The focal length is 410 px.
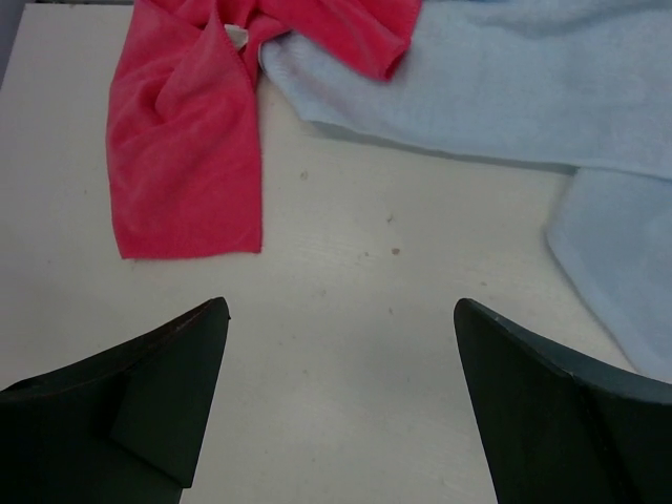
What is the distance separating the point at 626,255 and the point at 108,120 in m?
0.486

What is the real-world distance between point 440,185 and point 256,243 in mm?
167

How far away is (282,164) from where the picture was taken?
37.3 centimetres

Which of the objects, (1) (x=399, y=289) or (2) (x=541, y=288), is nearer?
(2) (x=541, y=288)

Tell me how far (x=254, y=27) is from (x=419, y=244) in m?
0.240

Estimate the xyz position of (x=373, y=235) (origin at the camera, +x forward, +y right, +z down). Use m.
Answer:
(0.338, 0.023, -0.019)

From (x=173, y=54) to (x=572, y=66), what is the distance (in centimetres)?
36.2

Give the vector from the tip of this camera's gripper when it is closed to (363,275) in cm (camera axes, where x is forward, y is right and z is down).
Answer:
(18.8, 1.7, -0.4)

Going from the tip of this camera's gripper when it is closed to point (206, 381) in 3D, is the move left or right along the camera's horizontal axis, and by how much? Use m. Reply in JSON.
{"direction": "left", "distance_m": 0.041}

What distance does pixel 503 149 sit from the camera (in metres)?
0.297

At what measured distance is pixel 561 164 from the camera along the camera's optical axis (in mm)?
296

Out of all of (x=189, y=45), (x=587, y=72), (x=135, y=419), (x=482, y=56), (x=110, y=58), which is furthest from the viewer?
(x=110, y=58)

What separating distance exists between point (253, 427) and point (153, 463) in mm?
282

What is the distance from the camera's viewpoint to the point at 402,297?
32.5cm

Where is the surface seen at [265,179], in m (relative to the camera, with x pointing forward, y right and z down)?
(0.378, -0.073, -0.073)

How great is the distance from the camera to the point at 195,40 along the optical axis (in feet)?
1.327

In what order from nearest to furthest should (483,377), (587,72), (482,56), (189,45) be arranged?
(483,377) < (587,72) < (482,56) < (189,45)

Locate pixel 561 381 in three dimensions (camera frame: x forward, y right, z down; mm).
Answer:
(81, 43, 24)

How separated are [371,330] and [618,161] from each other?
209mm

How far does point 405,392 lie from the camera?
316 millimetres

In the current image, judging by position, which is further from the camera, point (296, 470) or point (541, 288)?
point (296, 470)

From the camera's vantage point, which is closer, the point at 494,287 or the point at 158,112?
the point at 494,287

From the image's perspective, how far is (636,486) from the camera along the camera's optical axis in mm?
60

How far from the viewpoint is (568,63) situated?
292mm

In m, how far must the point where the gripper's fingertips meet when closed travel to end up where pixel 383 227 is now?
0.195

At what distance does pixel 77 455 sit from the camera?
0.066 m

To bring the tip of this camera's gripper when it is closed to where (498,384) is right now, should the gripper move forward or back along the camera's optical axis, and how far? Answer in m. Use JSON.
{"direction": "back", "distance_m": 0.041}
